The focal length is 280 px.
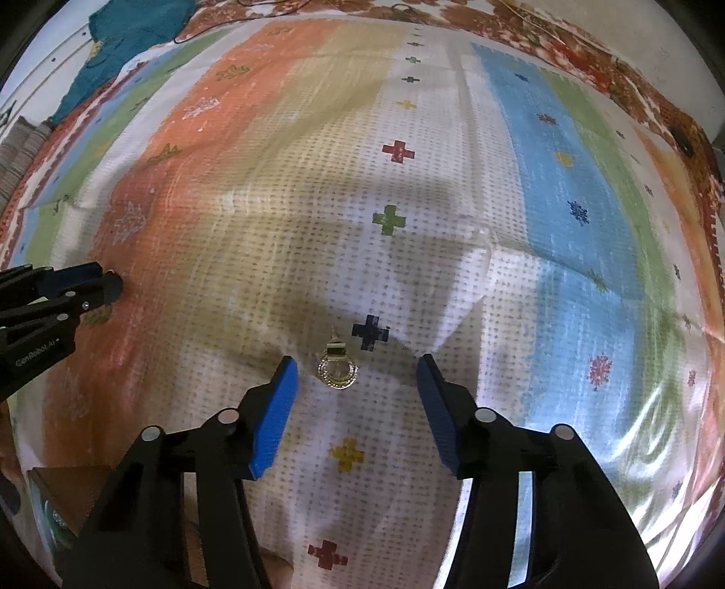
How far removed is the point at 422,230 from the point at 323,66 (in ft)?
0.701

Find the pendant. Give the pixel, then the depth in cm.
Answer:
(338, 368), 11.9 cm

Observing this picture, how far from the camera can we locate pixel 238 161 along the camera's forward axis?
0.514 ft

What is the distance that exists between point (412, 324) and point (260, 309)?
0.072 meters

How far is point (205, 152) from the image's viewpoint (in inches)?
6.40

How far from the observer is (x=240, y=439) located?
0.216 ft

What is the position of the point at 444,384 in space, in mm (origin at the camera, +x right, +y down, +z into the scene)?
(29, 31, 92)

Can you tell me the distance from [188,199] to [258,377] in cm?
12.4

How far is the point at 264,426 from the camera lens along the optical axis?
0.074 metres

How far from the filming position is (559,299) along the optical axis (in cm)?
12.5

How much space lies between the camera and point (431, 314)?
0.125 m

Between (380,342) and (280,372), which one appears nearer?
(280,372)

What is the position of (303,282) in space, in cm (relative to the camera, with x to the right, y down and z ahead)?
(-2.8, -0.7, 13.1)

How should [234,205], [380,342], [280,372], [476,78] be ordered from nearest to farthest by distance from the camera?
[280,372] → [380,342] → [234,205] → [476,78]

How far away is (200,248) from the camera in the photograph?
0.456 ft

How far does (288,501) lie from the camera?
99 millimetres

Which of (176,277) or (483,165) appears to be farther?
(483,165)

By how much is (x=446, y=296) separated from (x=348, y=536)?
0.406ft
